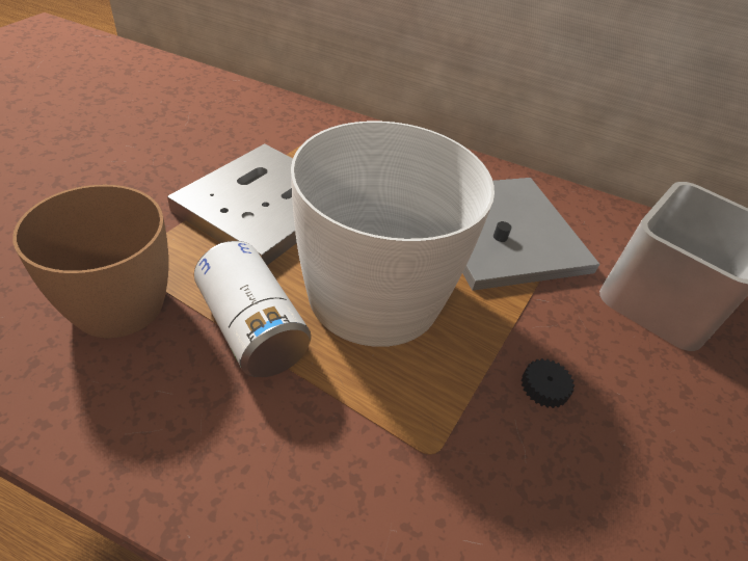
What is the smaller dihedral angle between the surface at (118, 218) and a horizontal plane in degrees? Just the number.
84
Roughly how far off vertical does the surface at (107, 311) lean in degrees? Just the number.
9
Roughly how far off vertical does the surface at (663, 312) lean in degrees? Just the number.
0
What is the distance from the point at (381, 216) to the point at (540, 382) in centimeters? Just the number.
24
